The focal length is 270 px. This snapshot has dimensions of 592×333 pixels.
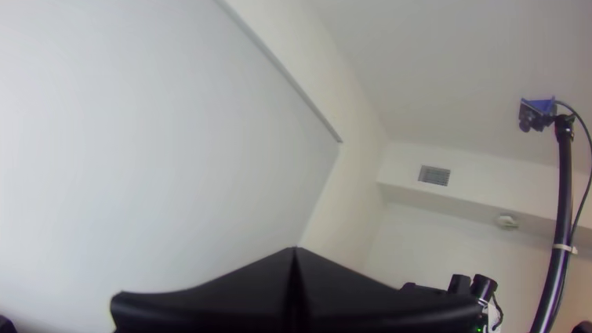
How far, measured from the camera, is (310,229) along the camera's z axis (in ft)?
4.559

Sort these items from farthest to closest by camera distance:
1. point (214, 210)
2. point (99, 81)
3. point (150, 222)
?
point (214, 210)
point (150, 222)
point (99, 81)

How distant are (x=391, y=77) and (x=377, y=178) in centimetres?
79.2

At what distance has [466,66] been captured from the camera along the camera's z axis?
108.9cm

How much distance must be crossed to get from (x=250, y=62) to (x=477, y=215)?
72.85 inches

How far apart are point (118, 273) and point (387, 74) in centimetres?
158.2

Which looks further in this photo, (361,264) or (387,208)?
(387,208)

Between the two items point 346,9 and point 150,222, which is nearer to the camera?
point 150,222

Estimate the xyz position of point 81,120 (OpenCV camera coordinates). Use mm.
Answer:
(-607, -144, 582)

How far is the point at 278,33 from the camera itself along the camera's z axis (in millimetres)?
1088

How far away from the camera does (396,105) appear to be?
1644mm

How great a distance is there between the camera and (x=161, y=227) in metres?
0.802

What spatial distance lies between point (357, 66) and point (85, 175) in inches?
56.79

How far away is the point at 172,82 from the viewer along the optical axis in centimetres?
79.3

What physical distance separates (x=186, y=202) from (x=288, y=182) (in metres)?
0.515

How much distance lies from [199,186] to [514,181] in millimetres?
1931

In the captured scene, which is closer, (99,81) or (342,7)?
(99,81)

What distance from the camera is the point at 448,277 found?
65.65 inches

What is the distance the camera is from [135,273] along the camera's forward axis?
72.5cm

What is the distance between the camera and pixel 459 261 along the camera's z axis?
1701mm

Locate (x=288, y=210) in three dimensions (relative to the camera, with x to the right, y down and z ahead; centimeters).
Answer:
(-3.7, 20.6, 126.0)

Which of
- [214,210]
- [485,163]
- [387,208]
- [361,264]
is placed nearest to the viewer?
[214,210]

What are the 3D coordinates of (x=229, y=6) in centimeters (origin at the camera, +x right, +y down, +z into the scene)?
(-25.2, -62.2, 89.1)
